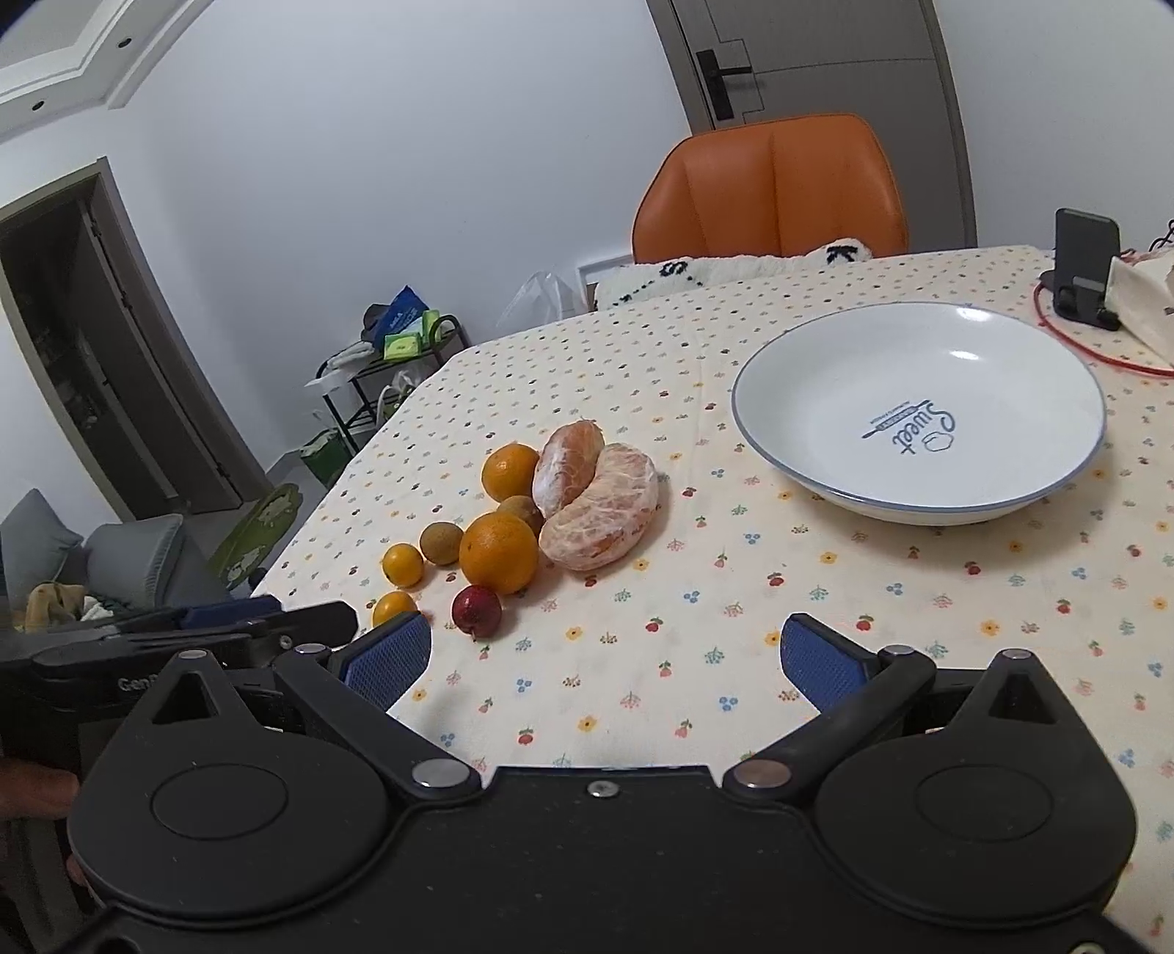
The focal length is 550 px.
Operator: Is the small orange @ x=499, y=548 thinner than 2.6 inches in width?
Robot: Yes
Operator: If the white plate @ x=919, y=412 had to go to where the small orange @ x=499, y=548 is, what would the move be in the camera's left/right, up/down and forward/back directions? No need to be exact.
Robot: Left 9 inches, down 3 inches, back 1 inch
